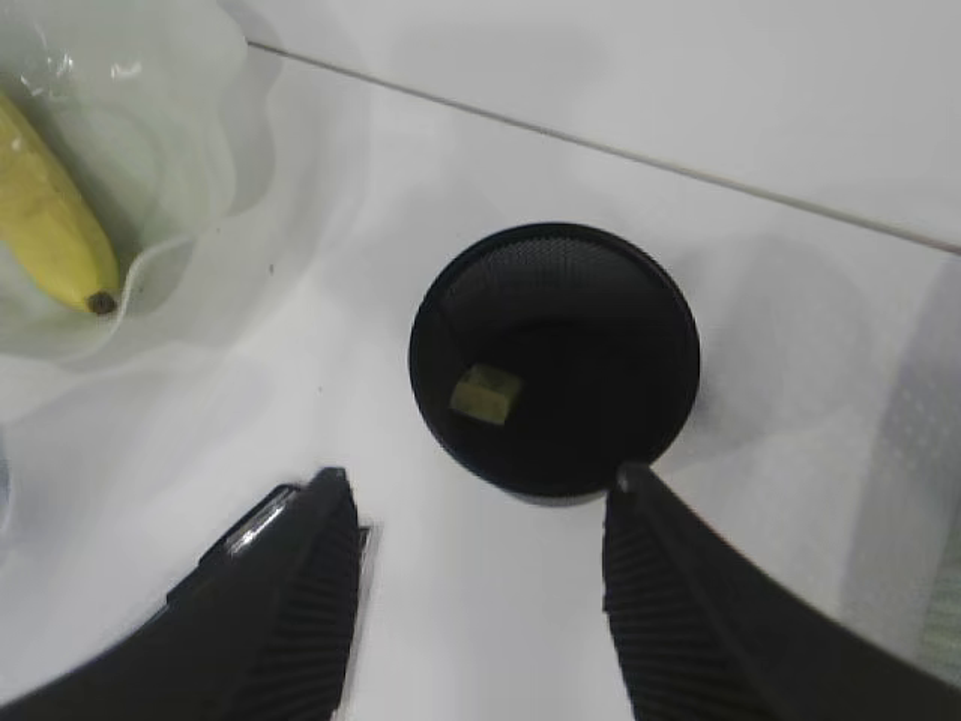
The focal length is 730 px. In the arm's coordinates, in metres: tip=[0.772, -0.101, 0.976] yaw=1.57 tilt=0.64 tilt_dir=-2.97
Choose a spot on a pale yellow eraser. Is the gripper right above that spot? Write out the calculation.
Pale yellow eraser: at (487, 395)
Going straight down, the gripper lands at: (508, 484)
Error right in the image: about -0.012 m
Error up in the image: about 0.033 m
Image right, in the arm's axes = (cos(yaw), sin(yaw)) = (cos(1.57), sin(1.57)) = (0.001, 1.000)
Image up, in the arm's axes = (-sin(yaw), cos(yaw)) = (-1.000, 0.001)
Move = error right * image right + error up * image up = -0.012 * (0.001, 1.000) + 0.033 * (-1.000, 0.001) = (-0.033, -0.012) m
Goal = tip + move = (0.772, -0.101) + (-0.033, -0.012) = (0.739, -0.113) m
Length of the move = sqrt((-0.033)^2 + (-0.012)^2) = 0.035 m
Lined up (within 0.02 m)? 0.035 >= 0.02, so no
